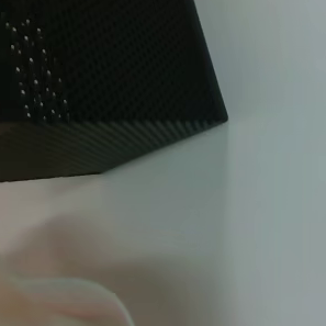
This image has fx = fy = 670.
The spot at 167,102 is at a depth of twenty-two centimetres.
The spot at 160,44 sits twenty-three centimetres from the camera.
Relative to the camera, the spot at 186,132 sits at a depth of twenty-four centimetres.
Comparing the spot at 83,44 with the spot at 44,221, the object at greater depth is the spot at 44,221.
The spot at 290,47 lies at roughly twenty-three centimetres from the camera.
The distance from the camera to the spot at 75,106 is eighteen centimetres.
